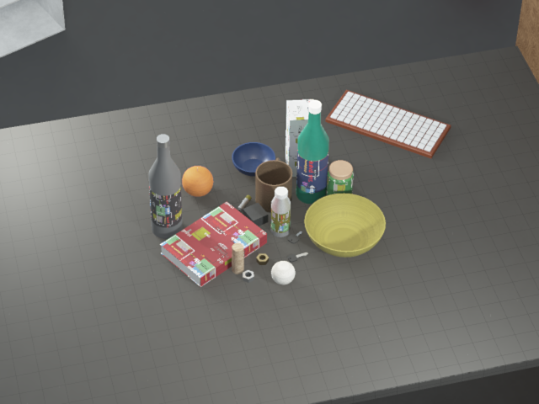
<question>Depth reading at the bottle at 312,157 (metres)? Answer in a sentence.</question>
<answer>From the lens, the bottle at 312,157 is about 4.02 m away.</answer>
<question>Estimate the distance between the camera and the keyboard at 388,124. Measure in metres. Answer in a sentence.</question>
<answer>Along the camera's viewing axis, the keyboard at 388,124 is 4.32 m out.</answer>
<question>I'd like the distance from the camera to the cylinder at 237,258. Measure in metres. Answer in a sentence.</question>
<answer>The distance from the camera to the cylinder at 237,258 is 3.93 m.</answer>
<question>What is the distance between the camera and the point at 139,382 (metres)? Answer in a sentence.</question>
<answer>Looking through the camera, the point at 139,382 is about 3.74 m away.</answer>
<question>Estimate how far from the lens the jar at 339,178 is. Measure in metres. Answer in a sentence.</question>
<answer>In camera coordinates, the jar at 339,178 has a depth of 4.07 m.</answer>
